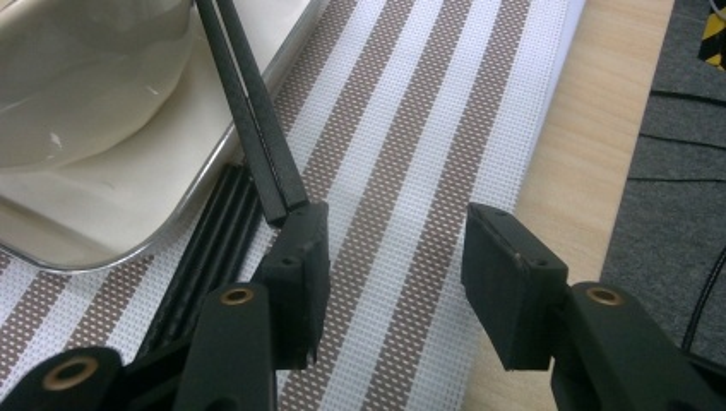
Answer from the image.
How much distance lies between the striped placemat @ (403, 146) and the small square tray @ (129, 223), point to point?
Options: 5.7 centimeters | 9.7 centimeters
9.7 centimeters
From the camera's point of view, which is nearer: the striped placemat @ (403, 146) or the surface at (591, 96)?
Options: the surface at (591, 96) | the striped placemat @ (403, 146)
the striped placemat @ (403, 146)
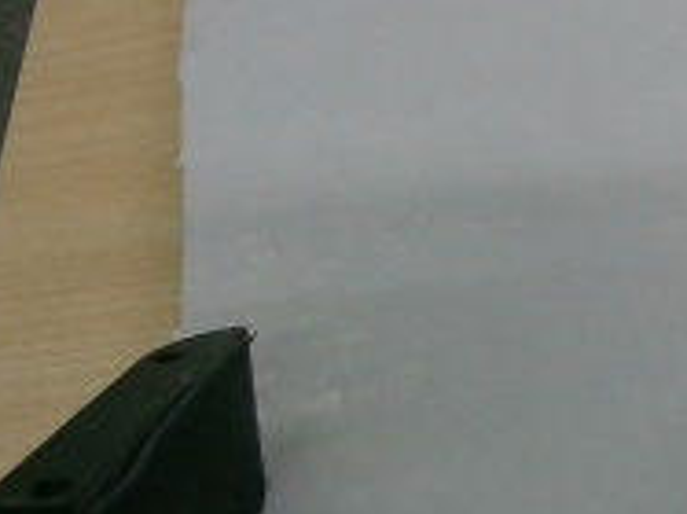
How much distance lies between the surface at (126, 490) and the surface at (273, 45), point to point?
Options: 5.5 centimeters | 21.5 centimeters | 10.9 centimeters
10.9 centimeters
From the camera's point of view, which is nearer: the surface at (578, 295) or the surface at (104, 31)?
Options: the surface at (104, 31) | the surface at (578, 295)
the surface at (578, 295)
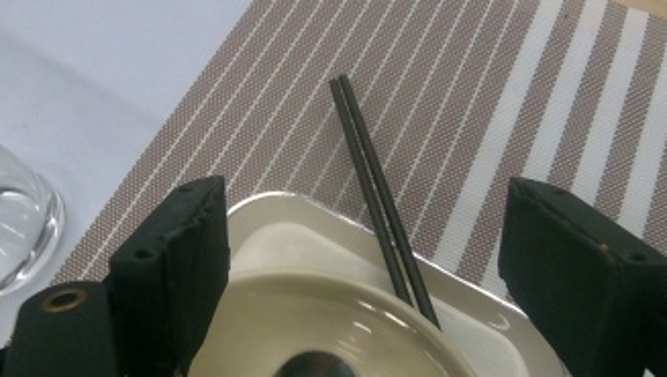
How much distance lies between the surface at (92, 133) and the chopsticks @ (380, 198), point to point?
Options: 38.0 centimeters | 24.3 centimeters | 15.5 centimeters
15.5 centimeters
From the camera's point of view, which is nearer: the chopsticks @ (380, 198) or the surface at (315, 341)?
Options: the chopsticks @ (380, 198) | the surface at (315, 341)
the surface at (315, 341)
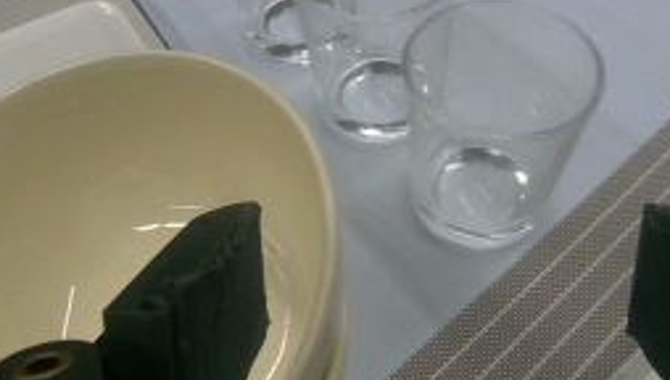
How much distance lies between the surface at (32, 162) and the top bowl @ (35, 238), point to point?
2.6 centimeters
From the camera's point of view, which is nearer: the surface at (352, 196) or the top bowl @ (35, 238)?
Options: the surface at (352, 196) | the top bowl @ (35, 238)
the top bowl @ (35, 238)
